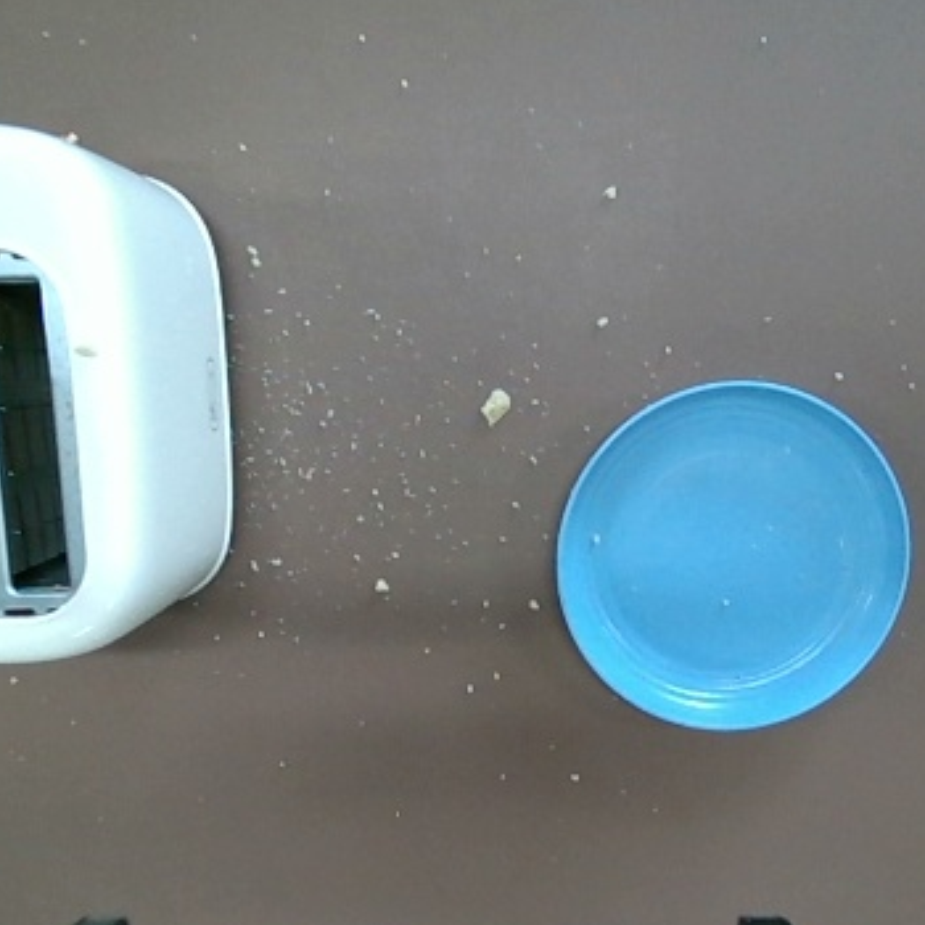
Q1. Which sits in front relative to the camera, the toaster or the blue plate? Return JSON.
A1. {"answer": "toaster"}

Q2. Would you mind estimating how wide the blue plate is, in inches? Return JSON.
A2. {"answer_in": 7.8}

